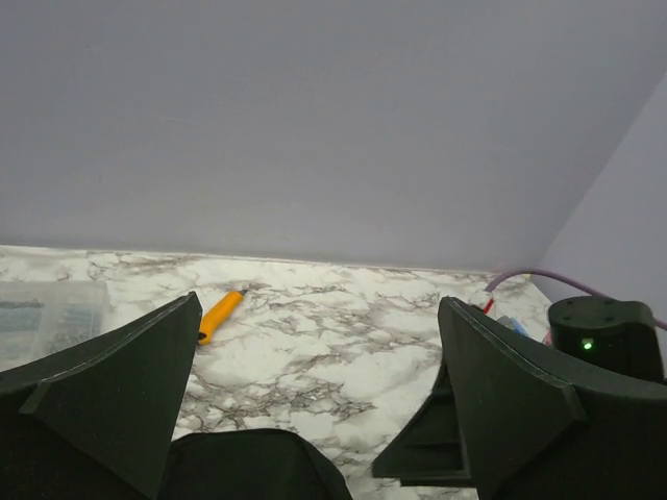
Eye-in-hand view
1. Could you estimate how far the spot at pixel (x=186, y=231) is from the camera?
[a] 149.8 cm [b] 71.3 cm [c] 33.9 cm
b
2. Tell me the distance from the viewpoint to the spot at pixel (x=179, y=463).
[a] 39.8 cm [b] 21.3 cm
a
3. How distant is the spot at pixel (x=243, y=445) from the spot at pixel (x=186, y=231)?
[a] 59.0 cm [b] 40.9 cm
b
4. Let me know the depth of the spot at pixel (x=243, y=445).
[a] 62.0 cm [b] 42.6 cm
b
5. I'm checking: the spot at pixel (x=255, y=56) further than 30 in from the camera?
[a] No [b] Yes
a
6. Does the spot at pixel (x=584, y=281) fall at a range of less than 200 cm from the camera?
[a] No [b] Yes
b
